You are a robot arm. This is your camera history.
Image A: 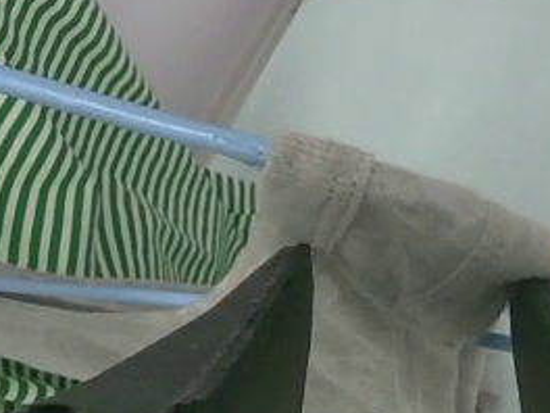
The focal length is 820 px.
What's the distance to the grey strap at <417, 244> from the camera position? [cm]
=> 13.3
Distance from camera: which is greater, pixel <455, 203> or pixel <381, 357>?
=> pixel <381, 357>
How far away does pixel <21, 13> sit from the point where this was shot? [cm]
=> 50.4
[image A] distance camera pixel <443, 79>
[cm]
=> 71.9
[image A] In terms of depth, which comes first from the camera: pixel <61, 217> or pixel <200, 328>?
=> pixel <200, 328>
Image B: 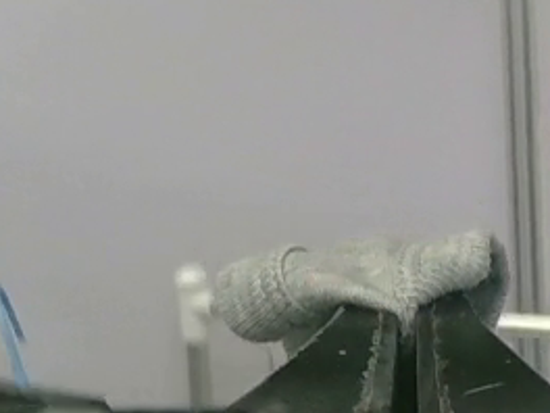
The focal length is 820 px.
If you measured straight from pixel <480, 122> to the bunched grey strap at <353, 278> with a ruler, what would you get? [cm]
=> 87.5
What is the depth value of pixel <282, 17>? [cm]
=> 86.7
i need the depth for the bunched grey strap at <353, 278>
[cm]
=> 12.6
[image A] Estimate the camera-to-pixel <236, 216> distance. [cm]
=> 67.5
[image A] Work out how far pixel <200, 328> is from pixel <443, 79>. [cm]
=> 64.3
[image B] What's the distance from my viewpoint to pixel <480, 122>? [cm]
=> 96.2
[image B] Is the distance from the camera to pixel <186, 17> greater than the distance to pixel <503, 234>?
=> No.
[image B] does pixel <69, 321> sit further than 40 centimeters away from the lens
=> Yes.
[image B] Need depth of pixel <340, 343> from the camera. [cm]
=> 10.0
